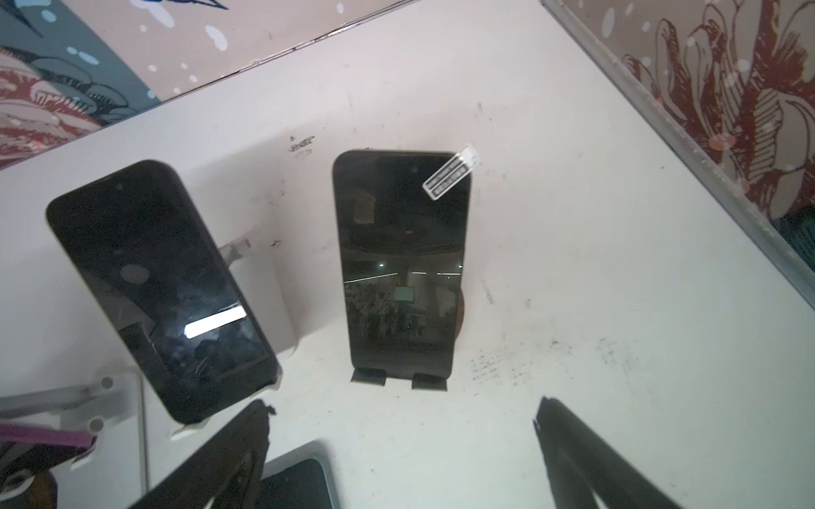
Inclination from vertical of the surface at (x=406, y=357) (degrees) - 43°
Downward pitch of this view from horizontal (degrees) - 70°
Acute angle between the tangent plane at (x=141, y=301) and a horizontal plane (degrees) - 34°
